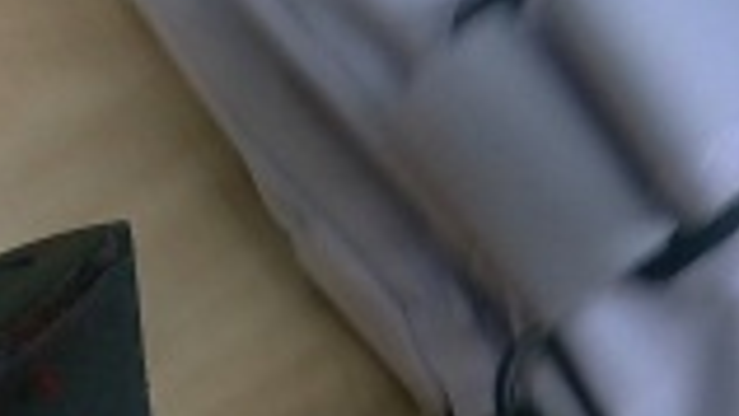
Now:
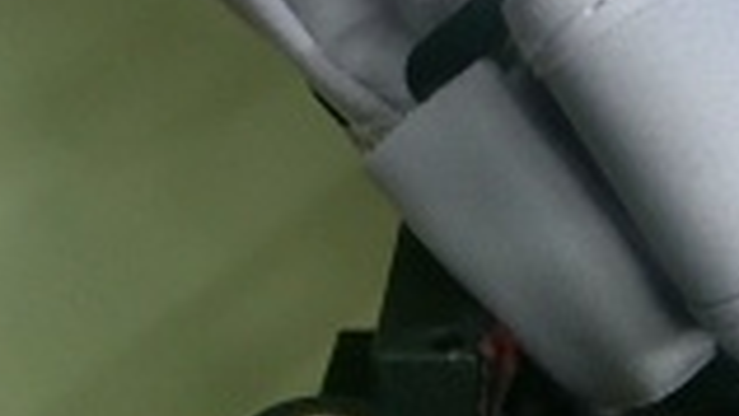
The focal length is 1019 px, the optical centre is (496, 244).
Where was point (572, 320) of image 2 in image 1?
moved
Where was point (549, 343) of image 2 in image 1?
moved
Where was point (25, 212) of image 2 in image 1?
out of view
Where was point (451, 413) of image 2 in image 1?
moved
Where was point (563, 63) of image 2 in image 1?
moved
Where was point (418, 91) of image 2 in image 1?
on the gripper
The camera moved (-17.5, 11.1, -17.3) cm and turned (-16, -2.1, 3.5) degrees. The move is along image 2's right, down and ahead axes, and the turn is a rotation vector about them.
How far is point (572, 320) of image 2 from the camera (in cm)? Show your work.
Match in image 1: it moved, so can't triangulate
Depth ≈ 8.0 cm
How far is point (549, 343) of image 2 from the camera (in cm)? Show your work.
Match in image 1: it moved, so can't triangulate
Depth ≈ 8.1 cm
